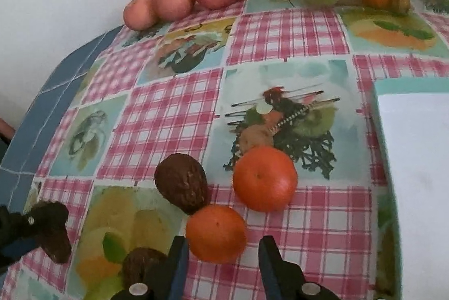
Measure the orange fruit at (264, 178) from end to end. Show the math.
Real size ≈ 3.8 cm
Edge pixels: (255, 210), (274, 148)
Size in the image = √((274 − 255)² + (210 − 148)²) = 65 px
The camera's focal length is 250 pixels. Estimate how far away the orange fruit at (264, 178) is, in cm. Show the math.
Depth = focal length × real size ÷ size in the image = 250 × 3.8 ÷ 65 = 14.6 cm
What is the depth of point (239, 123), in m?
0.198
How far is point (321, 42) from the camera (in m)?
0.199
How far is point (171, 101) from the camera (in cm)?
24.2
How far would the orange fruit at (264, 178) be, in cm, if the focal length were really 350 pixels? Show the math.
Depth = focal length × real size ÷ size in the image = 350 × 3.8 ÷ 65 = 20.5 cm
